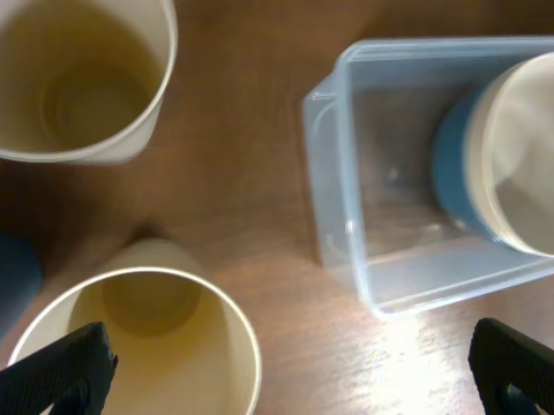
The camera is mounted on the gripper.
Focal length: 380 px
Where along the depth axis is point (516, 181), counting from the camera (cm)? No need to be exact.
38 centimeters.
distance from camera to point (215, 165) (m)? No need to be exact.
0.31 meters.
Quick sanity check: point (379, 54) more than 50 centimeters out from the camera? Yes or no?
No.
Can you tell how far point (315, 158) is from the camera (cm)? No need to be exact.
33 centimeters.
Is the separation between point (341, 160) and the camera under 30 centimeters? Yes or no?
Yes.
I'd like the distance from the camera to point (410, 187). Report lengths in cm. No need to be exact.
37 centimeters.
